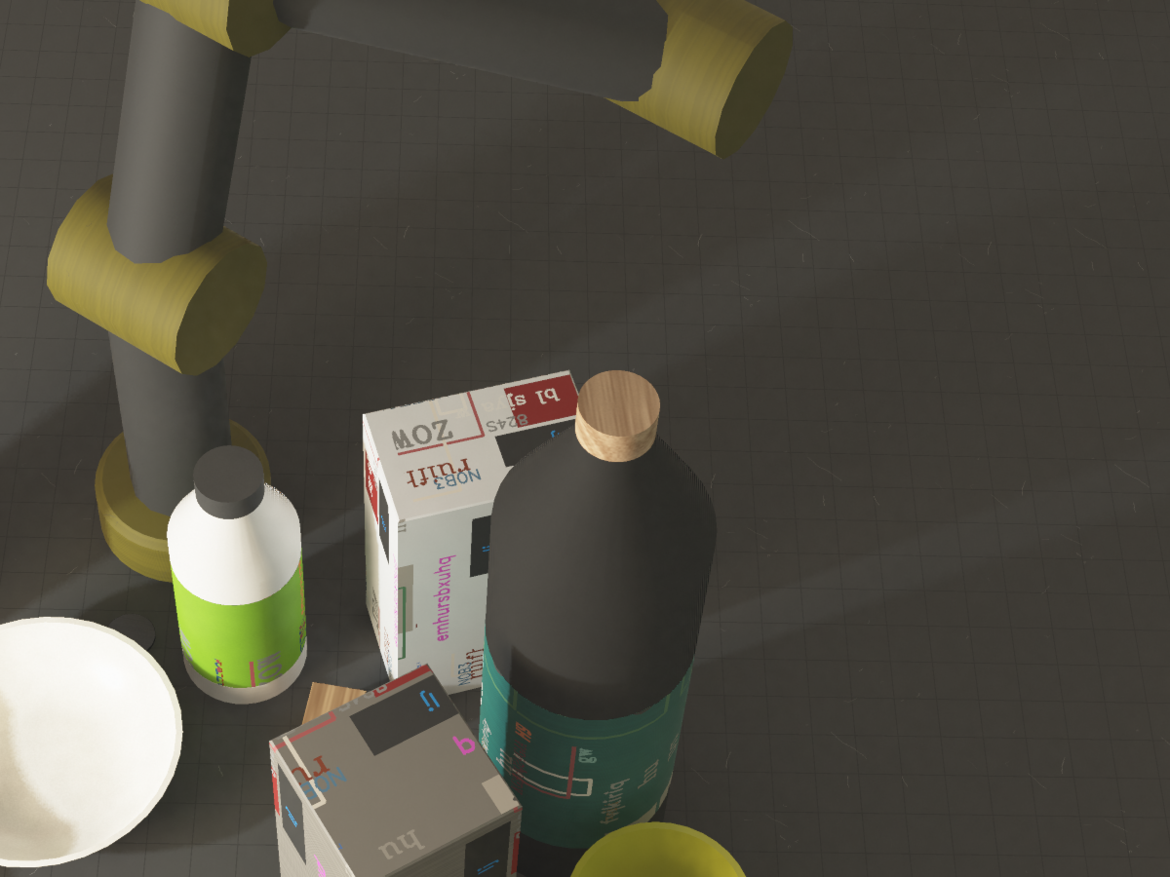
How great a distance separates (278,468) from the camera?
4.118 feet

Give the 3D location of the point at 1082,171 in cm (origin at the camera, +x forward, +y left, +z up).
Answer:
(140.8, -28.1, 15.1)

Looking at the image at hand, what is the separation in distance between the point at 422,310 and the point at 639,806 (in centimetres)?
34.6

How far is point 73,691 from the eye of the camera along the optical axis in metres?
1.167

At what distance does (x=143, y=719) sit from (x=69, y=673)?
44mm

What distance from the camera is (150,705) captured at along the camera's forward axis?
115.2cm

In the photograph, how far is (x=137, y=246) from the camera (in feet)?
3.429

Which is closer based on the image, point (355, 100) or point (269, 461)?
point (269, 461)

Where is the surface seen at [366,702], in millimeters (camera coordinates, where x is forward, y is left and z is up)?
(963, 85, -102)

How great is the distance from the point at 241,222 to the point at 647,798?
435 millimetres

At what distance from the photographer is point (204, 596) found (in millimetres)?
1102

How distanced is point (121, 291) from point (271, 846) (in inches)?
10.46

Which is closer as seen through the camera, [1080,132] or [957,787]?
[957,787]

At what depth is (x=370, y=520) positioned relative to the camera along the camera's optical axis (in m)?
1.131

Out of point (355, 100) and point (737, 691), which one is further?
point (355, 100)

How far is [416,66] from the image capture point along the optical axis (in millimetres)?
1423

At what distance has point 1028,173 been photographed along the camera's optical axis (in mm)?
1404
